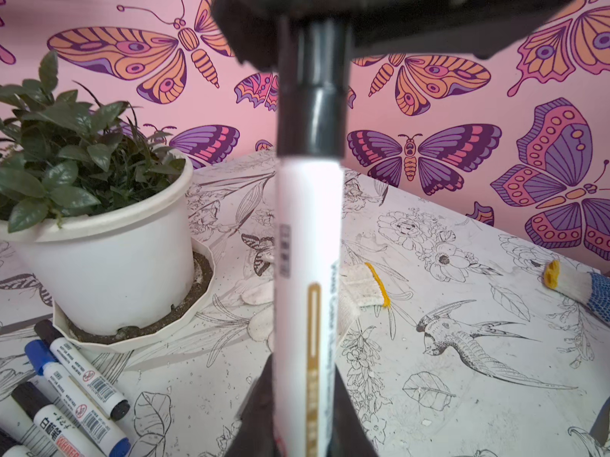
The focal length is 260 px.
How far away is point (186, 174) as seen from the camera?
9.39 inches

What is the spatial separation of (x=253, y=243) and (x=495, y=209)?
48.7 cm

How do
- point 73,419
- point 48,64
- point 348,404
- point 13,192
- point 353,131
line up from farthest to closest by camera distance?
point 353,131
point 73,419
point 48,64
point 13,192
point 348,404

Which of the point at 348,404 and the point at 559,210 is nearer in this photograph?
the point at 348,404

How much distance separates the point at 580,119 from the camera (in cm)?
40.9

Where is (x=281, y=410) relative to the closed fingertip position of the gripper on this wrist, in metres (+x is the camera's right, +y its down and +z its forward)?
(-0.002, -0.013, -0.040)

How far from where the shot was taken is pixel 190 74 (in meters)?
0.500

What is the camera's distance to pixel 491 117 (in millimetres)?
476

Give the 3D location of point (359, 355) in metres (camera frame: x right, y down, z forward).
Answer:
(0.057, 0.125, 0.274)

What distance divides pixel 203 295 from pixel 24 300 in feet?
0.635

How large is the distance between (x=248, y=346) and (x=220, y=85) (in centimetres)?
51.2

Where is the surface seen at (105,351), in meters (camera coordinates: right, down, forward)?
(-0.189, 0.109, 0.241)

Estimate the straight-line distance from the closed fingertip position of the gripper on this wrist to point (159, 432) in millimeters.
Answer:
191

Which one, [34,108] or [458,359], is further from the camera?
[458,359]

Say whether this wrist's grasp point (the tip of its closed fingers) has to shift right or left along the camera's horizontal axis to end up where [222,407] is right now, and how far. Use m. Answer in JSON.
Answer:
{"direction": "left", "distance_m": 0.070}

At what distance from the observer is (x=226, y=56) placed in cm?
53.9

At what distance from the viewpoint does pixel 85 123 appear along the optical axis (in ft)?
0.581

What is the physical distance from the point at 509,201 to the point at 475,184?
2.55 inches

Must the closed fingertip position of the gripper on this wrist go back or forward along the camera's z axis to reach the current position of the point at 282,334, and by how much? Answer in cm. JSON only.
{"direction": "back", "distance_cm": 4.5}

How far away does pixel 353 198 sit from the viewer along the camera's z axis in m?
0.536

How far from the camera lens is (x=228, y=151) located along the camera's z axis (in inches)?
24.68

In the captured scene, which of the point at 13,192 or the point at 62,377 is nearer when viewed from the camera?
the point at 13,192

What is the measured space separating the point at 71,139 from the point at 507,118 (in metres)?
0.614

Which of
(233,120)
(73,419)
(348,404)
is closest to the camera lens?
(348,404)

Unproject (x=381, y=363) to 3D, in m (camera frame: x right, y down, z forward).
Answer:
(0.078, 0.131, 0.269)

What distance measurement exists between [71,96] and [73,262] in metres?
0.118

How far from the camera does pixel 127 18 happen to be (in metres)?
0.399
